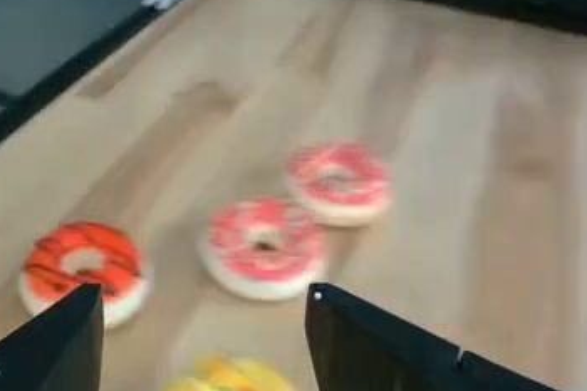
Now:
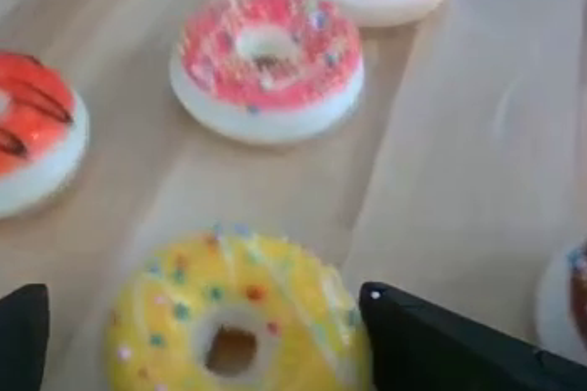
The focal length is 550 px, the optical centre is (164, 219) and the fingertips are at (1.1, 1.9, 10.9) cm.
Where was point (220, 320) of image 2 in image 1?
out of view
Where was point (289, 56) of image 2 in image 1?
[278, 245]
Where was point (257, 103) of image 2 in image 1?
[256, 273]
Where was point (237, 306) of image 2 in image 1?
out of view
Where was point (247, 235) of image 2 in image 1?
[244, 358]
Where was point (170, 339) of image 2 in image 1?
out of view
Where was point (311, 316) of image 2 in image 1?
out of view
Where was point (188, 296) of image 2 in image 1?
[209, 390]
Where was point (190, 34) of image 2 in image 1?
[216, 225]
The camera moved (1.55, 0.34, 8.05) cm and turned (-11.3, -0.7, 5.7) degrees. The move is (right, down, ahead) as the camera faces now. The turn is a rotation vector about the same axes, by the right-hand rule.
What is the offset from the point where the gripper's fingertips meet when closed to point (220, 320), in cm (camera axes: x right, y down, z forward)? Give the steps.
In image 1: out of view, so can't triangulate
Estimated depth ~ 9.9 cm
Right of the camera = (x - centre x) * depth / focal length = (220 - 164) * 9.9 / 550 = 1.0 cm
Down from the camera = (y - centre y) * depth / focal length = (320 - 219) * 9.9 / 550 = 1.8 cm
Offset = (right, down, depth) - fingertips = (1.0, 1.8, 9.9) - (1.1, 1.9, 10.9) = (-0.1, -0.1, -1.0) cm
Would the fingertips close on that exact spot? yes
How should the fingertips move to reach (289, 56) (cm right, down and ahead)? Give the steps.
In image 1: (278, 245)
Lens distortion: small
Without the rotation = (278, 245) rotated by (11.3, 0.7, -5.7) degrees = (283, 124)
Parallax in y = 124 - 56 = 68 px
Pixels from centre = 124 - 219 = -95 px
Depth = (focal length * move down - pixels from centre * move ahead) / parallax = (550 * 0.34 - (-95) * 8.05) / 68 = (187 - (-764.75)) / 68 = 951.75 / 68 = 14.0 cm
Right of the camera = (x - centre x) * depth / focal length = (289 - 164) * 14.0 / 550 = 3.2 cm
Down from the camera = (y - centre y) * depth / focal length = (56 - 219) * 14.0 / 550 = -4.1 cm
Offset = (right, down, depth) - fingertips = (3.2, -4.1, 14.0) - (1.1, 1.9, 10.9) = (2.1, -6.0, 3.1) cm
Would the fingertips close on that exact spot? no
